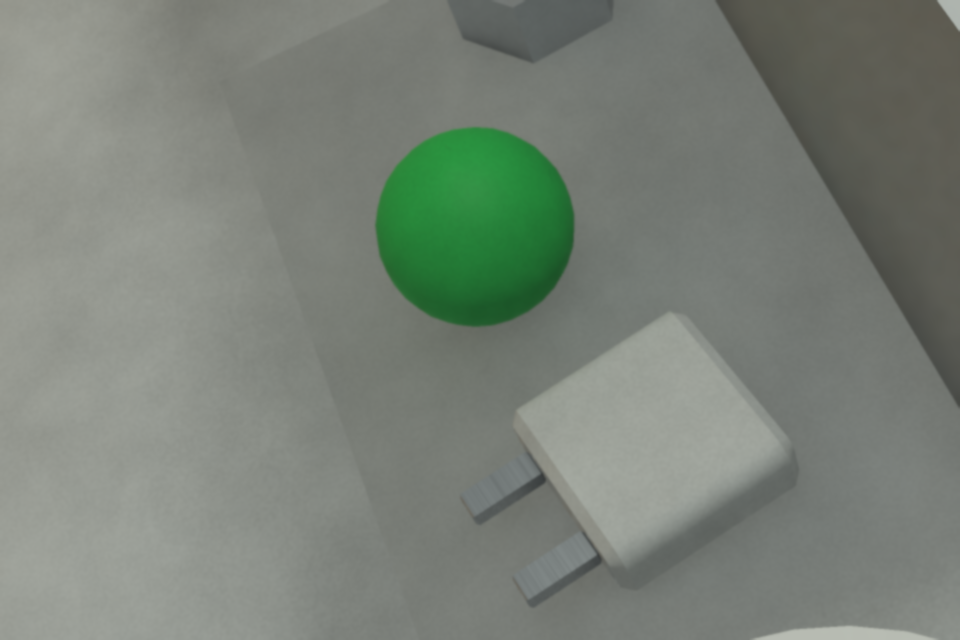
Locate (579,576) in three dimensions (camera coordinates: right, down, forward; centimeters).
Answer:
(1.9, 5.0, 32.1)

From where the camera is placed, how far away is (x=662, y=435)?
32.1 centimetres

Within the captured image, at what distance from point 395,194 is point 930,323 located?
0.363ft

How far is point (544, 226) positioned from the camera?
1.116 feet

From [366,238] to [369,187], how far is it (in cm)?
1.5

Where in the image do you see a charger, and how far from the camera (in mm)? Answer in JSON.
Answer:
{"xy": [641, 459], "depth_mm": 319}

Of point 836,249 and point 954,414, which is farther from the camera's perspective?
point 836,249

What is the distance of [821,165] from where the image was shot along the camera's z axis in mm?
358

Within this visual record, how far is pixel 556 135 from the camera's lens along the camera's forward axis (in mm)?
392

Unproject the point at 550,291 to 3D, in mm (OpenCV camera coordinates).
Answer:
(15, -6, 355)

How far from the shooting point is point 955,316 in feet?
0.971

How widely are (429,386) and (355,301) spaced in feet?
0.104

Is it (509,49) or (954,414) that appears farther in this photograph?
(509,49)

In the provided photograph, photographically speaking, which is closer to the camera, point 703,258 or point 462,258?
point 462,258

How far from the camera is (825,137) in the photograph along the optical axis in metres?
0.341

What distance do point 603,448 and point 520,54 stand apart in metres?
0.124

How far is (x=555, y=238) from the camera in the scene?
0.343 m

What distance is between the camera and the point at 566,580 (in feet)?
1.047
